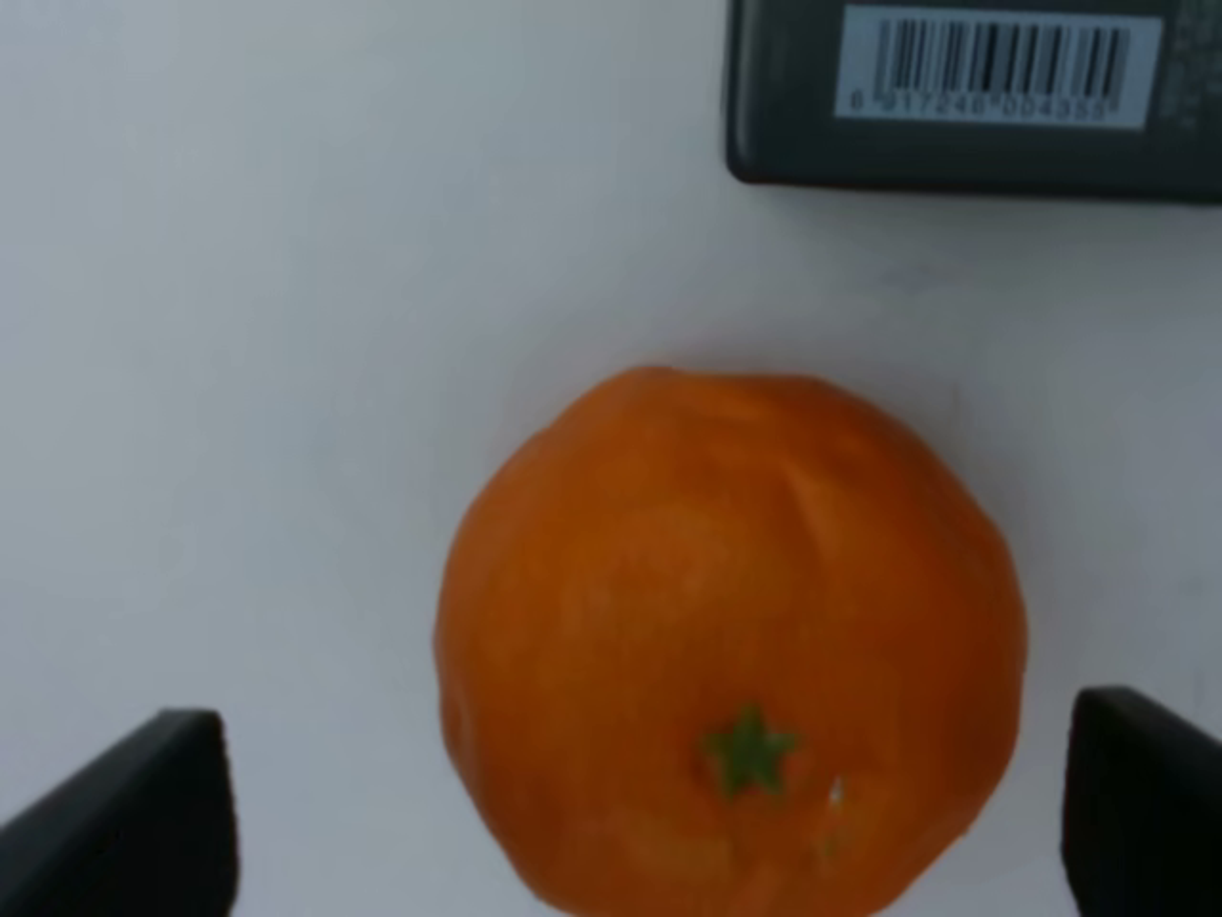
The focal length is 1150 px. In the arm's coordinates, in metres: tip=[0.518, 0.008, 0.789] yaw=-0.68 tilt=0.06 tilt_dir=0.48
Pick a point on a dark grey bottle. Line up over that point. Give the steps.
Dark grey bottle: pixel (955, 98)
Spot straight below the gripper: (649, 708)
Gap right in the picture: about 0.039 m
Gap up in the picture: about 0.063 m
Picture right, in the arm's axes = (cos(yaw), sin(yaw)) = (cos(-0.68), sin(-0.68)) = (0.778, -0.629)
Picture up, in the arm's axes = (-sin(yaw), cos(yaw)) = (0.629, 0.778)
Move = gap right * picture right + gap up * picture up = 0.039 * (0.778, -0.629) + 0.063 * (0.629, 0.778) = (0.070, 0.024) m
Target = tip + move = (0.518, 0.008) + (0.070, 0.024) = (0.588, 0.032) m
Distance to move = sqrt(0.070^2 + 0.024^2) = 0.074 m
Lined up before the move (within 0.02 m)? 0.074 >= 0.02, so no
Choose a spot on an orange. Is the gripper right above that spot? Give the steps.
Orange: pixel (726, 633)
Spot straight below the gripper: (649, 708)
Gap right in the picture: about 0.009 m
Gap up in the picture: about 0.008 m
Picture right, in the arm's axes = (cos(yaw), sin(yaw)) = (cos(-0.68), sin(-0.68)) = (0.778, -0.629)
Picture up, in the arm's axes = (-sin(yaw), cos(yaw)) = (0.629, 0.778)
Move = gap right * picture right + gap up * picture up = 0.009 * (0.778, -0.629) + 0.008 * (0.629, 0.778) = (0.012, 0.001) m
Target = tip + move = (0.518, 0.008) + (0.012, 0.001) = (0.530, 0.009) m
Distance to move = sqrt(0.012^2 + 0.001^2) = 0.012 m
Lined up (within 0.02 m)? 0.012 < 0.02, so yes
